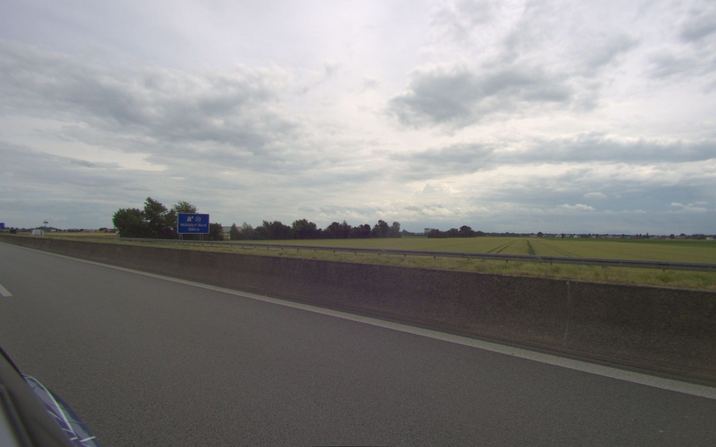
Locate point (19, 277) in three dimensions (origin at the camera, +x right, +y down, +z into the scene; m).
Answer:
(-10.73, 1.72, 11.98)

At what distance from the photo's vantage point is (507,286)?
197 inches

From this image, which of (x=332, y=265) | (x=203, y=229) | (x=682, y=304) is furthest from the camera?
(x=203, y=229)

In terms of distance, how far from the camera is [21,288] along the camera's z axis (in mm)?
9694

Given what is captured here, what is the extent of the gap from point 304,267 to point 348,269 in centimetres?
126

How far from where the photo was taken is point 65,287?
9721 millimetres

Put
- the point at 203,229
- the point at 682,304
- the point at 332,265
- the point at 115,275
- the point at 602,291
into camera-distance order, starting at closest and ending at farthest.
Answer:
the point at 682,304 < the point at 602,291 < the point at 332,265 < the point at 115,275 < the point at 203,229

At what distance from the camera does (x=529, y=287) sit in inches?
193

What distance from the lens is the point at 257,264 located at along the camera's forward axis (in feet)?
29.4

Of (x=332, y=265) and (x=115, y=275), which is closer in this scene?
(x=332, y=265)

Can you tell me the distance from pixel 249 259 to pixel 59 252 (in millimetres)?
20842

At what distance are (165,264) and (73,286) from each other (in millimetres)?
2882

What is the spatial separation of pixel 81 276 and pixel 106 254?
541cm

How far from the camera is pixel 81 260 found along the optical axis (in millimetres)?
18476

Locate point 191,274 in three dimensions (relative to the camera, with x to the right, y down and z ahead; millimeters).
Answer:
(-4731, 1497, 10972)

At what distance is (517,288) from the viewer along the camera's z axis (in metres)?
4.99

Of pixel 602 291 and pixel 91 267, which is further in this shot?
pixel 91 267

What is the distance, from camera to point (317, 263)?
761cm

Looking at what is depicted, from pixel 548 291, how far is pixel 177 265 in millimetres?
10851

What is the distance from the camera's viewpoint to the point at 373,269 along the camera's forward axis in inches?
262

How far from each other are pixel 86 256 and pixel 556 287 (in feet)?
70.0

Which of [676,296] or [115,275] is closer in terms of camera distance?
[676,296]

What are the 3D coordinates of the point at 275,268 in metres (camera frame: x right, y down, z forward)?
(-1.78, 1.03, 8.58)
